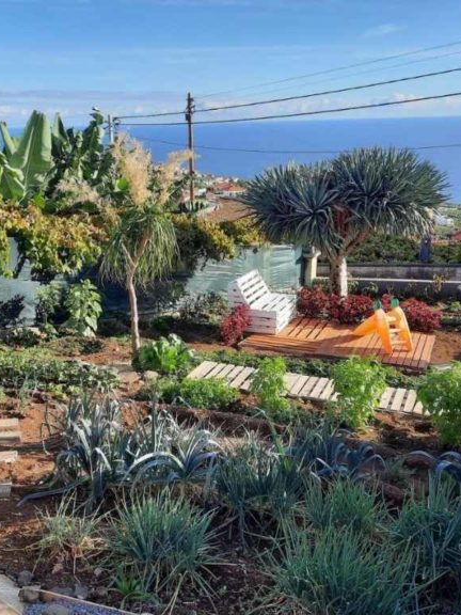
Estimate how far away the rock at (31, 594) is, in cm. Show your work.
Edge pixels: (18, 594), (40, 594)
Physical span ≈ 10.8 cm
Span in pixels = 40 - 18 = 22 px
Focal length ≈ 620 px
Depth = focal length × physical span / span in pixels = 620 × 10.8 / 22 = 304.4 cm
